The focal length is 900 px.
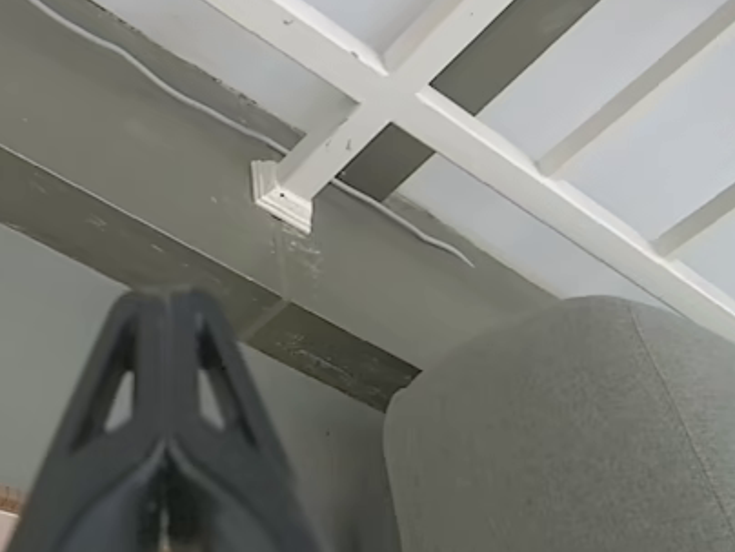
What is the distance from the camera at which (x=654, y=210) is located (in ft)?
4.323

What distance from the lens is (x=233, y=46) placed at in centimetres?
104.2

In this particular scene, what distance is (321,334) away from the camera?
0.892 m

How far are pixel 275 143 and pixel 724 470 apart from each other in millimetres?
611

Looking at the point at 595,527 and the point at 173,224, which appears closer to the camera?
the point at 595,527

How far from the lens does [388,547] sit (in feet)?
2.363

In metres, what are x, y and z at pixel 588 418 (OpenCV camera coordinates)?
(0.139, 0.093, 0.638)

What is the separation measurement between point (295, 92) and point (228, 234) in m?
0.305

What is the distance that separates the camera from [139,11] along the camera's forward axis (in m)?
1.000

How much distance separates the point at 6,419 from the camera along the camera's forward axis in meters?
0.619

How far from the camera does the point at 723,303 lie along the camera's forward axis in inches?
45.39

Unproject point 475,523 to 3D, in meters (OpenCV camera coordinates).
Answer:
(0.070, 0.169, 0.646)

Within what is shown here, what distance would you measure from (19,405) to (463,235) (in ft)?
2.471

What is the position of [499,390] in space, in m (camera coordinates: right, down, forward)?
(0.092, 0.083, 0.694)

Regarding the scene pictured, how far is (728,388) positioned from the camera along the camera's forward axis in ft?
2.168

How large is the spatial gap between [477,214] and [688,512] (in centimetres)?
71.7

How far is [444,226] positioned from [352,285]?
31.7cm

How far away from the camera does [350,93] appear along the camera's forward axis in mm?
868

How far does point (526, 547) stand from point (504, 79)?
2.127 feet
